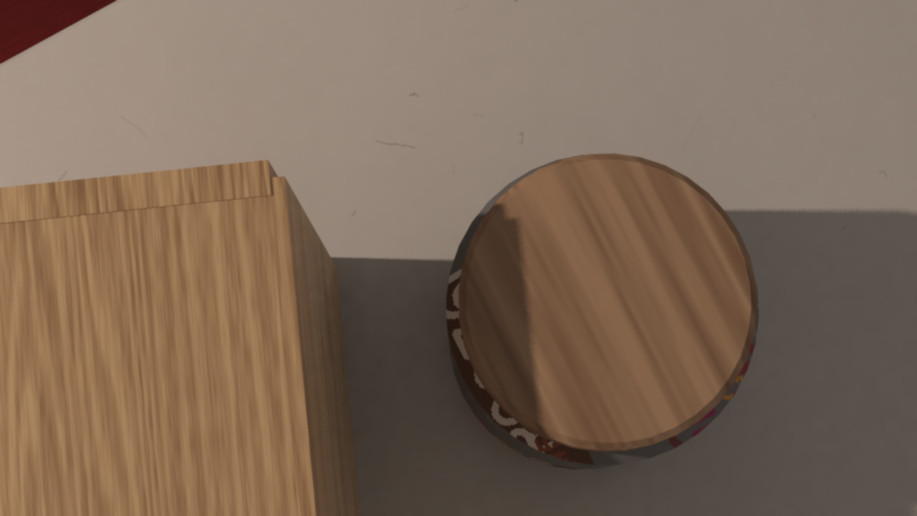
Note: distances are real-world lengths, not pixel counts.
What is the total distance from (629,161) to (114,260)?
0.465 feet

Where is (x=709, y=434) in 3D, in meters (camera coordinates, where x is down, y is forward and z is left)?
(0.059, 0.561, -0.083)

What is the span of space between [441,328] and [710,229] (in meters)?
0.138

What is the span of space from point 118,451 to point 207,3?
230 mm

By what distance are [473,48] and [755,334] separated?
0.163m

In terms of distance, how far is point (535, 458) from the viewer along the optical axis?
1.739 feet

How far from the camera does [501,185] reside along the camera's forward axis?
0.573 metres

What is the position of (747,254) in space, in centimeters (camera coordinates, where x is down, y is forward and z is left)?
(-0.1, 45.5, -7.8)

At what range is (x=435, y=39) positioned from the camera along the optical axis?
0.580m

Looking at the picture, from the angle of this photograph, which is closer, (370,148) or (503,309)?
(503,309)

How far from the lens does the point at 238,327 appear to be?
39.9 centimetres

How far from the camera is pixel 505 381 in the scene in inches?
17.66

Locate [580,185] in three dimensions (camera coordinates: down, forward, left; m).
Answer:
(-0.020, 0.456, -0.033)

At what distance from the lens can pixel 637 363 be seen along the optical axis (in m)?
0.449

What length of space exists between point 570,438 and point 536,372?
0.019 meters

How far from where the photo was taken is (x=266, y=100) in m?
0.578

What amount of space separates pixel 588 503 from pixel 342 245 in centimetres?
11.9

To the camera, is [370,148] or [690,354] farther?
[370,148]

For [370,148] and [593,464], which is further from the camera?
[370,148]

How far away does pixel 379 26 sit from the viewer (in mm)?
581

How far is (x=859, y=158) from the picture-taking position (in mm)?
574
